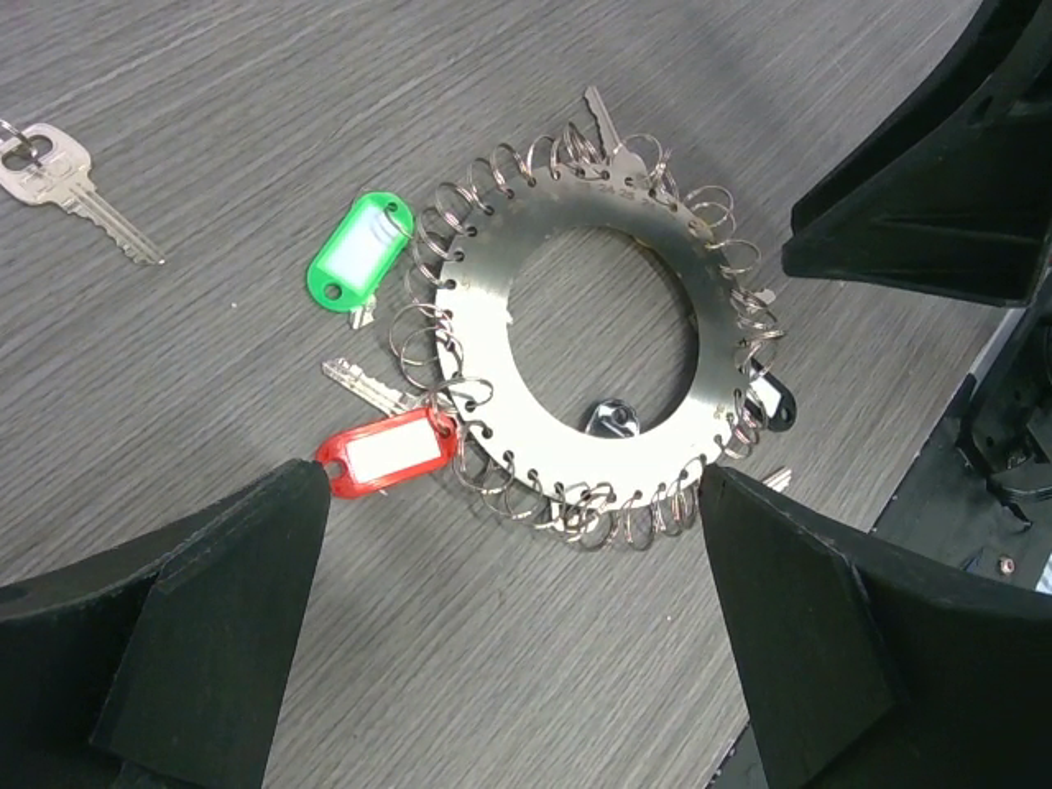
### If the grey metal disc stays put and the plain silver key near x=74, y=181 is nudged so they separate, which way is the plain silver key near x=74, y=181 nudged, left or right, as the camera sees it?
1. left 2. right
1.

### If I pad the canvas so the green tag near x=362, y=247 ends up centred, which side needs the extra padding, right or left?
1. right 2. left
2.

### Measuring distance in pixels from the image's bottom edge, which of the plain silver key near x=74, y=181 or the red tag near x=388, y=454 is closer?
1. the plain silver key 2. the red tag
2.

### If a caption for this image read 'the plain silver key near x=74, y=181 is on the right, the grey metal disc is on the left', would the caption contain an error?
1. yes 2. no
1.

